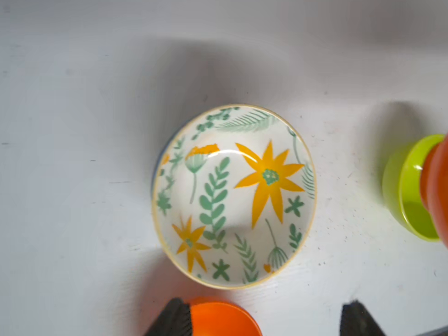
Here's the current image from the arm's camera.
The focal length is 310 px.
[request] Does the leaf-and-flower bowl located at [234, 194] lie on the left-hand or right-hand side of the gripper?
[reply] left
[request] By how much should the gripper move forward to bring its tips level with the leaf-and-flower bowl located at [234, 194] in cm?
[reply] 15 cm
